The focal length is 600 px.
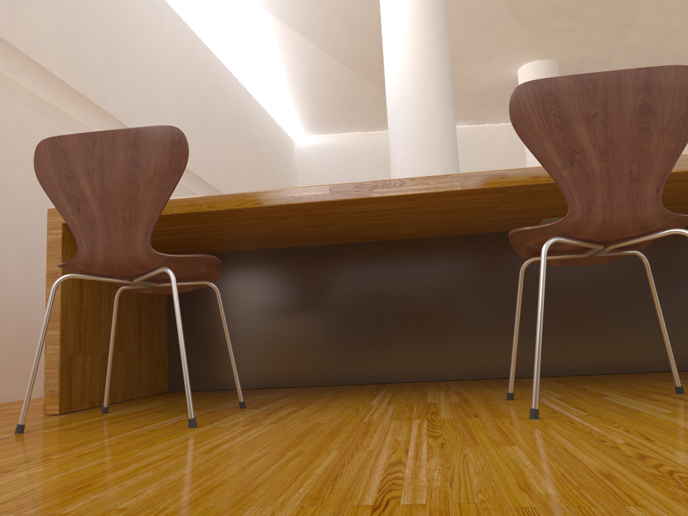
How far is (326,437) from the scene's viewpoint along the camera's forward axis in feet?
3.49

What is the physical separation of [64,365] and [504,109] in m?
6.82

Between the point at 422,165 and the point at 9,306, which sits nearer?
the point at 9,306

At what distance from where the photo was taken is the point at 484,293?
7.51 feet

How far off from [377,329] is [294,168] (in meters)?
6.01

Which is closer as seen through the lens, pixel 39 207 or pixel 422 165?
pixel 39 207

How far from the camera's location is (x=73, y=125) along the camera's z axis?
3.29 metres

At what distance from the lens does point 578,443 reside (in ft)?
2.91

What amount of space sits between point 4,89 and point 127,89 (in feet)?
2.70

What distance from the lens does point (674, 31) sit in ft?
19.1

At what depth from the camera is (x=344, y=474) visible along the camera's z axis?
0.76 m

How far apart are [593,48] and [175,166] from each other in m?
5.86

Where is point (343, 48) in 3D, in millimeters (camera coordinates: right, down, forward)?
(-3, -2070, 5873)

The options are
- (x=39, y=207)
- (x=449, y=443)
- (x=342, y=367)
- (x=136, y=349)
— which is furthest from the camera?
(x=39, y=207)

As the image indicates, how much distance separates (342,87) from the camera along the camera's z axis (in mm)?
6754

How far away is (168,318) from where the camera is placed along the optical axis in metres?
2.45

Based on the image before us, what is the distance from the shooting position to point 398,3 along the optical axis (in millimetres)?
3728

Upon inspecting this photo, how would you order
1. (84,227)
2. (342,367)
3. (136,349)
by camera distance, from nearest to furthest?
(84,227) < (136,349) < (342,367)

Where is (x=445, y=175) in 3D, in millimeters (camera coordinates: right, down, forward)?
(279, -226, 1635)

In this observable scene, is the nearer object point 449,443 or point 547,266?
point 449,443

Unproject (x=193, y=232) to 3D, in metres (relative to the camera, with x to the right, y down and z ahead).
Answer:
(-0.51, -0.09, 2.02)

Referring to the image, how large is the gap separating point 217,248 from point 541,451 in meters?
1.73

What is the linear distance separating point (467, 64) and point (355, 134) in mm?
2272
